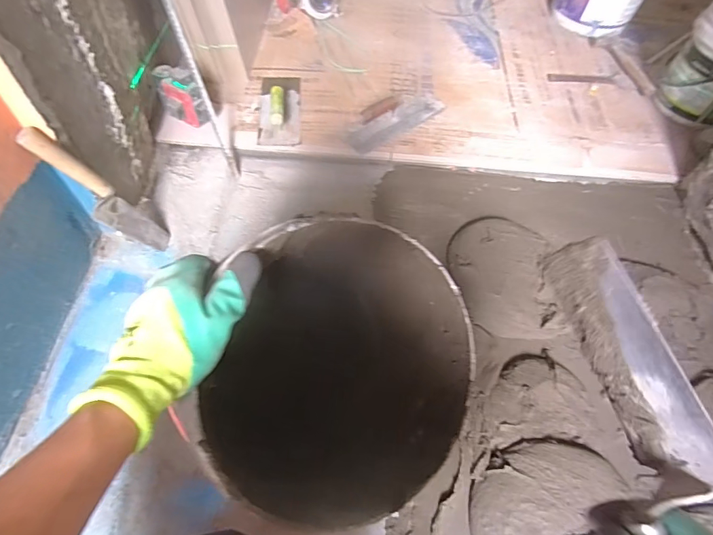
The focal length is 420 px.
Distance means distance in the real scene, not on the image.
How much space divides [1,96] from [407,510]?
0.857 meters

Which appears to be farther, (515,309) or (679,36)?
(679,36)

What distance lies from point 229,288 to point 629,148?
1099 mm

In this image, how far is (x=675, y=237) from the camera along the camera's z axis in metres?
0.958

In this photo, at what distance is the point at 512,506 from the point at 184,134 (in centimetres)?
101.7

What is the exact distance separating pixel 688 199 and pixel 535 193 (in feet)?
1.130

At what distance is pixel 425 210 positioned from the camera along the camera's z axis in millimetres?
978

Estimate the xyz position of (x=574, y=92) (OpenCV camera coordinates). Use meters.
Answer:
(0.598, -0.480, 1.150)

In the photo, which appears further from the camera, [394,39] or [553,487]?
[394,39]

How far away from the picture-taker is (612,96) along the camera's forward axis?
113.8 cm

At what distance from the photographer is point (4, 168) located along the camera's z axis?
23.73 inches

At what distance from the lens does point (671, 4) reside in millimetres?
1387

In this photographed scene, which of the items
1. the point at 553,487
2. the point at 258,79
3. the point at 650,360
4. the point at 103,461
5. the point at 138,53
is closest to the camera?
the point at 103,461

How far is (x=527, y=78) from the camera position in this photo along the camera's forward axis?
3.844 feet

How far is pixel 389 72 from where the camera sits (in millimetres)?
1118

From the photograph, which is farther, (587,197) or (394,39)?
(394,39)

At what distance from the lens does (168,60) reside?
1.013m

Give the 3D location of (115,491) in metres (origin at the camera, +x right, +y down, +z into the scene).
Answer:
(-0.370, 0.345, 0.643)

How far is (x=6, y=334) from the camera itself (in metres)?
0.645

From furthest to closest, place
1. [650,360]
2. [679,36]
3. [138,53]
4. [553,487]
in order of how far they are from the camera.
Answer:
1. [679,36]
2. [138,53]
3. [553,487]
4. [650,360]

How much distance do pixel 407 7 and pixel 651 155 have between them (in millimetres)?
827

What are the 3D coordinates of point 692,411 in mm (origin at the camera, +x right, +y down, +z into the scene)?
(231, 99, 287)

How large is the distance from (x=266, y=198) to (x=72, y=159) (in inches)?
15.30
